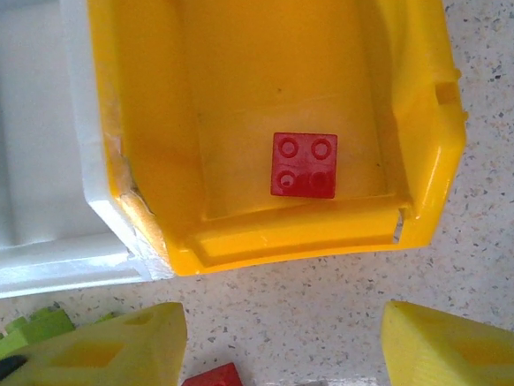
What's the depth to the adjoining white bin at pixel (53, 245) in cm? 17.7 cm.
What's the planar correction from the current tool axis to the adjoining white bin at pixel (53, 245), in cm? Left: 11.8 cm / down: 3.1 cm.
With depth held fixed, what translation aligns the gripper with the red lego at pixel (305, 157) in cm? Right: 1.2 cm / up: 1.2 cm.
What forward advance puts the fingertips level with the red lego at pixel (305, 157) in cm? 9.2 cm.
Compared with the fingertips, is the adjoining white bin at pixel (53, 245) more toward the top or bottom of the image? Top.
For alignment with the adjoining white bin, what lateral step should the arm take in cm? Left: 11.8 cm.
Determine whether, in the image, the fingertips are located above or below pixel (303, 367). Above.
